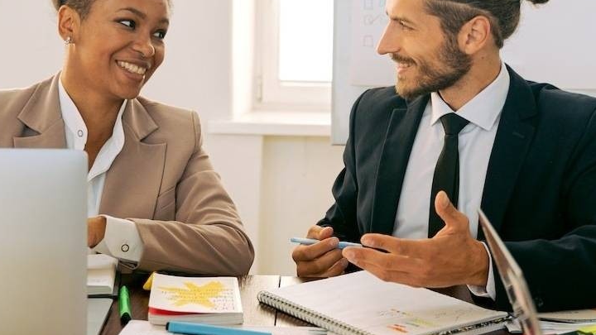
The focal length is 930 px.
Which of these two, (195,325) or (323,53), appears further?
(323,53)

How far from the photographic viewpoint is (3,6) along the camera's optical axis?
308cm

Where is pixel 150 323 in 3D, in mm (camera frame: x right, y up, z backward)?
(-207, -219, -1317)

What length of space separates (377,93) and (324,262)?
2.02ft

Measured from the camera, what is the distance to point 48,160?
1.09 metres

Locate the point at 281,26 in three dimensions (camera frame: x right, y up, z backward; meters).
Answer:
(-0.06, 0.51, -3.37)

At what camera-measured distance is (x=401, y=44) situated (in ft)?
6.54

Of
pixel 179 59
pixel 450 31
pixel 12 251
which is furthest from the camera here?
pixel 179 59

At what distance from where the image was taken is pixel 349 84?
9.61ft

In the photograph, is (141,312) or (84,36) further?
(84,36)

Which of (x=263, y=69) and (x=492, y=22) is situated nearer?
(x=492, y=22)

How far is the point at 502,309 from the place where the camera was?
4.66 feet

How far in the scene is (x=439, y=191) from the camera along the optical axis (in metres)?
1.87

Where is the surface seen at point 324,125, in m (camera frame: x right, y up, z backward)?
(0.09, 0.14, -3.06)

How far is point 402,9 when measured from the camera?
2.00m

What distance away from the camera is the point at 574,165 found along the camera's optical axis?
1.80 m

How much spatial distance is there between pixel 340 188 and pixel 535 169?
1.57 feet

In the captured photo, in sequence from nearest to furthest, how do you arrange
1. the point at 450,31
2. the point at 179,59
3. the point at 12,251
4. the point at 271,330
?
the point at 12,251 < the point at 271,330 < the point at 450,31 < the point at 179,59

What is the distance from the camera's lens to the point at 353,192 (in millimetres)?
2059

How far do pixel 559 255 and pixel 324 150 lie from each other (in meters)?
1.73

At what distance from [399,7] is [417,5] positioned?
0.13ft

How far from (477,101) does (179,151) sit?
0.63 metres

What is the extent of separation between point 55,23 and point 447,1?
1.57 m
